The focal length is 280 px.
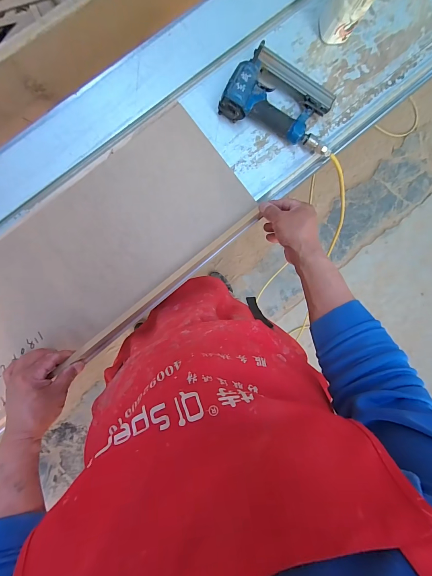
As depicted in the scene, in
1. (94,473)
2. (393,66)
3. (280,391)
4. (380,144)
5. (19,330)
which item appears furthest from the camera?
(380,144)

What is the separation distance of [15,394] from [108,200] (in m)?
0.357

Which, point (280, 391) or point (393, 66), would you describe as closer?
point (280, 391)

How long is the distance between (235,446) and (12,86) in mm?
1096

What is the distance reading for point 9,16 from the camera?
103.8 centimetres

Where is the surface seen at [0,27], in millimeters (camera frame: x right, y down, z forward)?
(-809, -977, 1060)

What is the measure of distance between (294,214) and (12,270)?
1.687ft

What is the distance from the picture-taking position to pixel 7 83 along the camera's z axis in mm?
792

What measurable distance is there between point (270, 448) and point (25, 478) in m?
0.377

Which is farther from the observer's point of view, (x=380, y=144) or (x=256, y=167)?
(x=380, y=144)

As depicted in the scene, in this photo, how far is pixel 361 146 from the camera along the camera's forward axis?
60.62 inches

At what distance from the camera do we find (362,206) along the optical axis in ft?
5.122

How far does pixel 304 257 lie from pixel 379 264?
1360 mm

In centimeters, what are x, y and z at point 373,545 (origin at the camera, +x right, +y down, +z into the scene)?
(9.0, 14.8, 16.2)

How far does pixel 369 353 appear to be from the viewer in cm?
36.9

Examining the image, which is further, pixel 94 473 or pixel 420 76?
pixel 420 76

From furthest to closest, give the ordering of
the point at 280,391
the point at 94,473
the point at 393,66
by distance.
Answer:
the point at 393,66
the point at 280,391
the point at 94,473

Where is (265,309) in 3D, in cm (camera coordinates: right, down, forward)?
(26.4, 11.3, 151.1)

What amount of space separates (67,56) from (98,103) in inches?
19.64

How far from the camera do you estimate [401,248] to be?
62.03 inches

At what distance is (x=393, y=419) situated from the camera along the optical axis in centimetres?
29.5

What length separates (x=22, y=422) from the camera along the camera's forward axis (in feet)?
1.375

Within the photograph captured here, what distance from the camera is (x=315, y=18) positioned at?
0.578m
